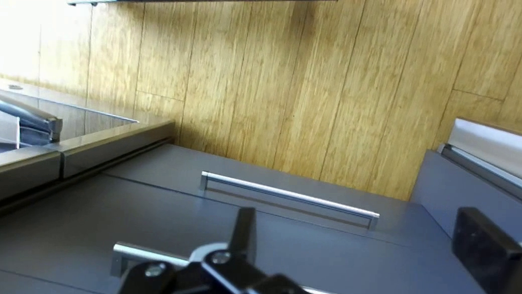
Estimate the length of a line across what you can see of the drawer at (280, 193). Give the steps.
Real size ≈ 67.7 cm
Edges: (134, 158), (439, 232)
Size in pixels = sqrt((439 - 134)^2 + (232 - 158)^2) = 314 px
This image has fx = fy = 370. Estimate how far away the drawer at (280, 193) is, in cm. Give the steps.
Depth = focal length * real size / size in pixels = 370 * 67.7 / 314 = 79.8 cm
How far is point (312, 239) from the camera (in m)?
0.598
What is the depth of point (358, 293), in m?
0.470
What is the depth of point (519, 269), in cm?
11.0
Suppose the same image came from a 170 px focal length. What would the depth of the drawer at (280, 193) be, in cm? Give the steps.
Depth = focal length * real size / size in pixels = 170 * 67.7 / 314 = 36.7 cm
